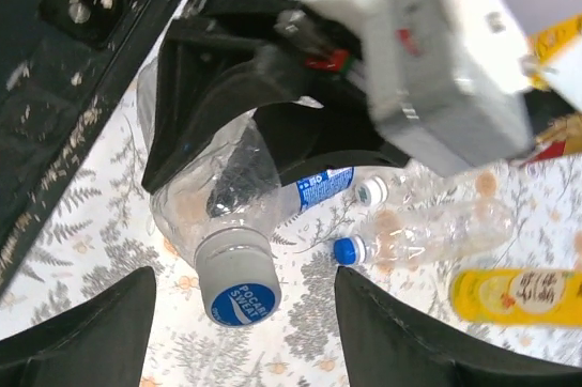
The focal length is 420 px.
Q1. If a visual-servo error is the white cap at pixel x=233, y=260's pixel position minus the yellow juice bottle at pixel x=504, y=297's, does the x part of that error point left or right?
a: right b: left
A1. b

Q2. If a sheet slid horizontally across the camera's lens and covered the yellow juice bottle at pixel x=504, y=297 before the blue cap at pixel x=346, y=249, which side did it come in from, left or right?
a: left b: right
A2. b

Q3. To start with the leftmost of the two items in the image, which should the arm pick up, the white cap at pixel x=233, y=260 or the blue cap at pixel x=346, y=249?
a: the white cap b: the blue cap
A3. a

